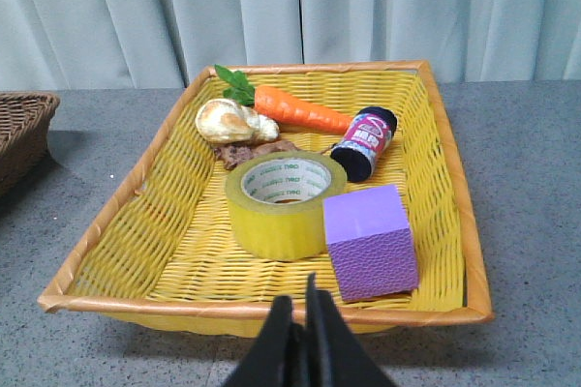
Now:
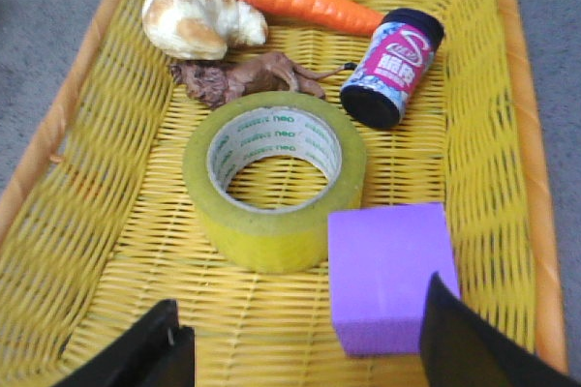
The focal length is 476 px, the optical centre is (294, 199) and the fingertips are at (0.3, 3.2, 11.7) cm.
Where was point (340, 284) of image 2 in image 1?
[332, 227]
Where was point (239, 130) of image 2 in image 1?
[261, 173]
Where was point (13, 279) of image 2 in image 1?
[109, 251]
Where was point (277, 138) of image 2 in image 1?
[287, 184]
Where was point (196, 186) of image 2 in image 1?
[234, 195]
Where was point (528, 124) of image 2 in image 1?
[450, 149]
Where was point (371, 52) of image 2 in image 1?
[349, 131]
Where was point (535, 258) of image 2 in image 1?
[459, 211]
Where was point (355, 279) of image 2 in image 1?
[341, 222]
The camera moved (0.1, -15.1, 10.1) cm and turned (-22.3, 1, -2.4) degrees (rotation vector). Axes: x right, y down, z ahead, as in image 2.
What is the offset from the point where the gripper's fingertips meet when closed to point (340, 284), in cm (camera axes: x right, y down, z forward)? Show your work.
Match in image 1: (332, 227)
Lens distortion: small
Without the rotation = (332, 227) rotated by (22.3, -1, 2.4) degrees = (328, 37)
Parallax in y = 37 - 284 = -247 px
Pixels from centre = 37 - 199 = -162 px
Depth = (focal length * move down - pixels from centre * move ahead) / parallax = (476 * (-15.1) - (-162) * 10.1) / (-247) = (-7187.6 - (-1636.2)) / (-247) = -5551.4 / (-247) = 22.5 cm
Right of the camera = (x - centre x) * depth / focal length = (340 - 294) * 22.5 / 476 = 2.2 cm
Down from the camera = (y - centre y) * depth / focal length = (284 - 199) * 22.5 / 476 = 4.0 cm
From the fingertips = (right, down, depth) - fingertips = (2.2, 4.0, 22.5) - (0.3, 3.2, 11.7) = (1.9, 0.8, 10.8) cm
Would closing now pinch that exact spot? no
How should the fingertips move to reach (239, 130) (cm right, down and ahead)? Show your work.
Match in image 1: (261, 173)
Lens distortion: small
Without the rotation = (261, 173) rotated by (22.3, -1, 2.4) degrees = (254, -29)
Parallax in y = -29 - 130 = -159 px
Pixels from centre = -29 - 199 = -228 px
Depth = (focal length * move down - pixels from centre * move ahead) / parallax = (476 * (-15.1) - (-228) * 10.1) / (-159) = (-7187.6 - (-2302.8)) / (-159) = -4884.8 / (-159) = 30.7 cm
Right of the camera = (x - centre x) * depth / focal length = (239 - 294) * 30.7 / 476 = -3.5 cm
Down from the camera = (y - centre y) * depth / focal length = (130 - 199) * 30.7 / 476 = -4.5 cm
From the fingertips = (right, down, depth) - fingertips = (-3.5, -4.5, 30.7) - (0.3, 3.2, 11.7) = (-3.8, -7.7, 19.0) cm
Would closing now pinch that exact spot? no
